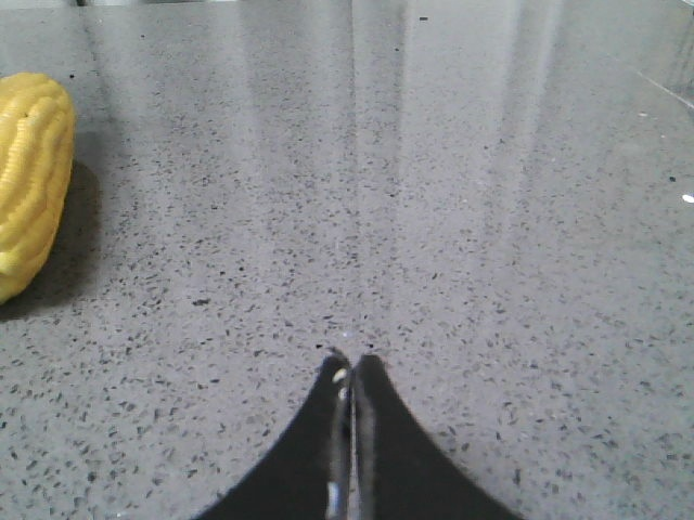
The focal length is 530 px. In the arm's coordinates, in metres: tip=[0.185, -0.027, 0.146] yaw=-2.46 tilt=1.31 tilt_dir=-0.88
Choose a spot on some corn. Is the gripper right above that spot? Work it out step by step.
Corn: at (37, 113)
Where the gripper would land: (360, 490)
Gap right in the image: about -0.135 m
Gap up in the image: about 0.152 m
Image right, in the arm's axes = (cos(yaw), sin(yaw)) = (cos(-2.46), sin(-2.46)) = (-0.777, -0.630)
Image up, in the arm's axes = (-sin(yaw), cos(yaw)) = (0.630, -0.777)
Move = gap right * image right + gap up * image up = -0.135 * (-0.777, -0.630) + 0.152 * (0.630, -0.777) = (0.201, -0.033) m
New position = tip + move = (0.185, -0.027) + (0.201, -0.033) = (0.386, -0.060) m
Distance to move = sqrt(0.201^2 + (-0.033)^2) = 0.204 m
Lined up (within 0.02 m)? 0.204 >= 0.02, so no
